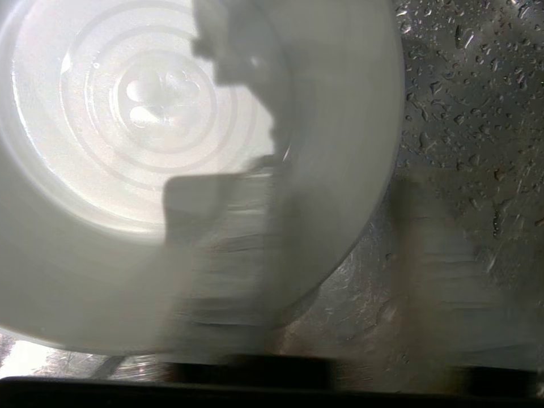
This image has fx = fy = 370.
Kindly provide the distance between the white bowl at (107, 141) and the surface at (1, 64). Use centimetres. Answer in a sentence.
The estimated distance from the surface at (1, 64) to the white bowl at (107, 141) is 3.7 cm.
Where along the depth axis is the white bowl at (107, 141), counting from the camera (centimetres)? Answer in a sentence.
Relative to the camera, the white bowl at (107, 141) sits at a depth of 13.0 cm.
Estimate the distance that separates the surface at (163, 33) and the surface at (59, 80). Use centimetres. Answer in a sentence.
In the real scene, the surface at (163, 33) and the surface at (59, 80) are separated by 3.7 cm, point to point.
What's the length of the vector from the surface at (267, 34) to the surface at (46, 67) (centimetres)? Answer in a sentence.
The distance from the surface at (267, 34) to the surface at (46, 67) is 7.2 cm.
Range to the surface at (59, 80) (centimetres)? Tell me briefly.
The depth at the surface at (59, 80) is 12.4 cm.
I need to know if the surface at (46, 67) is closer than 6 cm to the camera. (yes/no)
no
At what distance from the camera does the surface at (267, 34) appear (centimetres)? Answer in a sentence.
Relative to the camera, the surface at (267, 34) sits at a depth of 12.3 cm.
